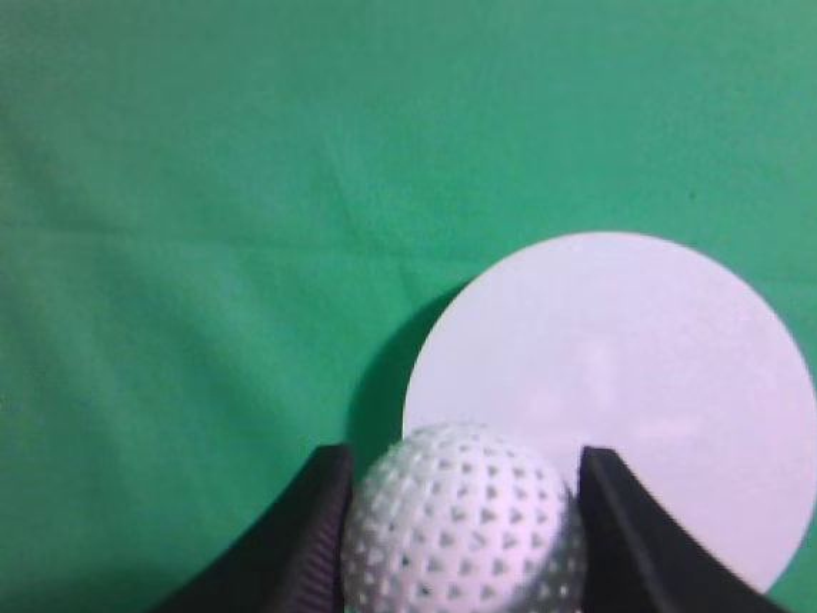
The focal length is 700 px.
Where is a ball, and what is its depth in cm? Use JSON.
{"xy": [464, 556], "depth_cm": 9.5}
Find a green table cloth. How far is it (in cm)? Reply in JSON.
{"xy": [252, 192], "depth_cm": 24.7}
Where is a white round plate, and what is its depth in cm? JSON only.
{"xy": [620, 342], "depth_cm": 21.2}
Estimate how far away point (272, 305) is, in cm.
23.9
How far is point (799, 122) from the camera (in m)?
0.221
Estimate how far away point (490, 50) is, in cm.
24.1
